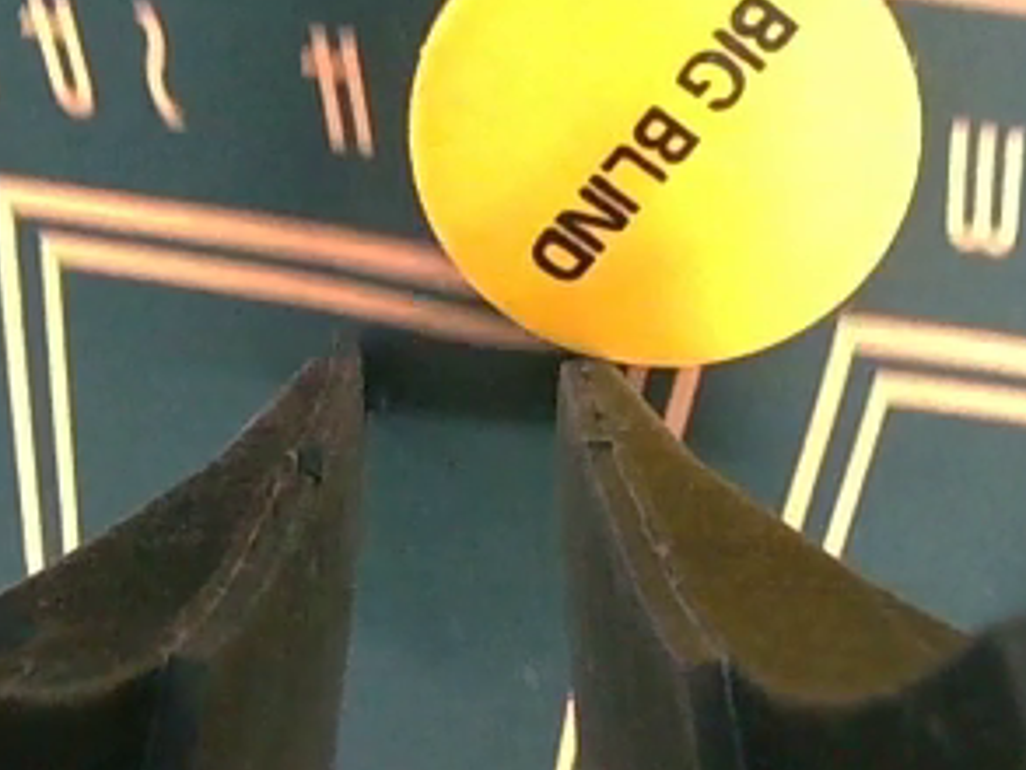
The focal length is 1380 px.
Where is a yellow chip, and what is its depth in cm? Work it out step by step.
Pixel: (667, 99)
Edges: (411, 127), (919, 127)
Span in pixels = 919 − 411 = 508 px
Actual span ≈ 4.7 cm
Depth = focal length × actual span ÷ span in pixels = 1380 × 4.7 ÷ 508 = 12.8 cm
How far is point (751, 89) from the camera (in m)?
0.12
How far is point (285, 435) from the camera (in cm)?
11.6
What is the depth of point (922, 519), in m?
0.15
